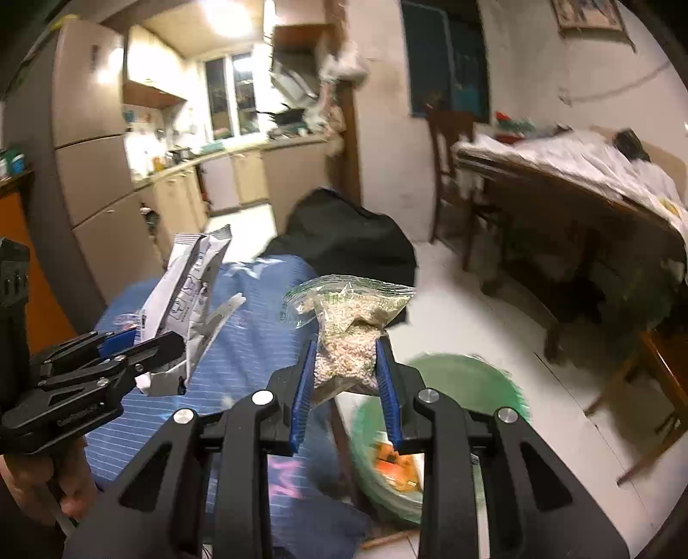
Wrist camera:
Who's closer to the camera, pixel x=204, y=225 or pixel x=457, y=315? Reply in plain English. -> The nearer one is pixel x=457, y=315.
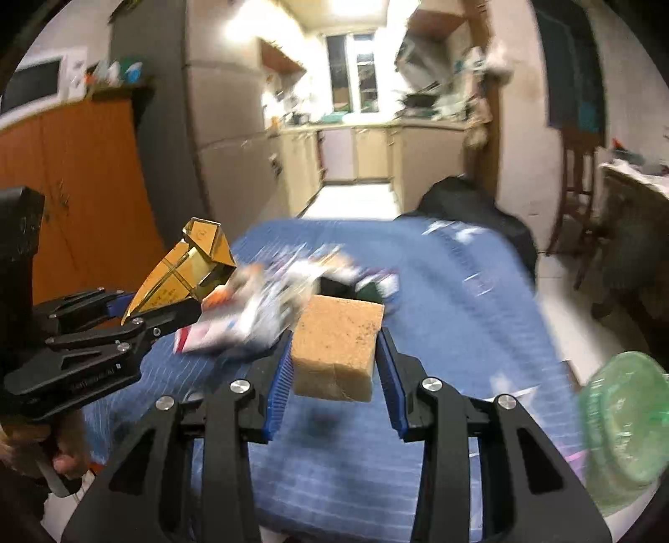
Who's closer to the camera, pixel x=237, y=165 or pixel x=319, y=253? Reply in plain English. -> The nearer one is pixel x=319, y=253.
